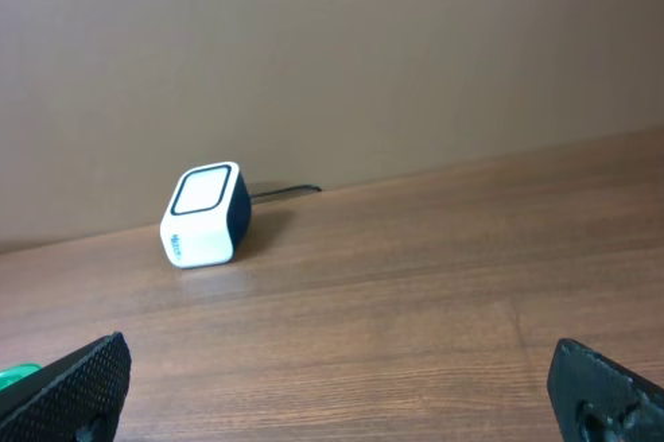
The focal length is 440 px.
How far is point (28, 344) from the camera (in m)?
0.474
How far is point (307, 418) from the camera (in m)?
0.302
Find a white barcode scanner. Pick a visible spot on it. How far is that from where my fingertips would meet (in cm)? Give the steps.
Where the fingertips would meet: at (338, 358), depth ≈ 9.5 cm
White barcode scanner: at (206, 217), depth ≈ 51.1 cm
Forward = object depth - fingertip depth = 51.1 - 9.5 = 41.6 cm
Right of the fingertips ≈ -15.5 cm
Down from the fingertips ≈ -1.2 cm
Straight-line distance = sqrt(forward^2 + right^2 + down^2) = sqrt(41.6^2 + (-15.5)^2 + (-1.2)^2) = 44.4 cm
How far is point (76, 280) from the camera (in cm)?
58.4
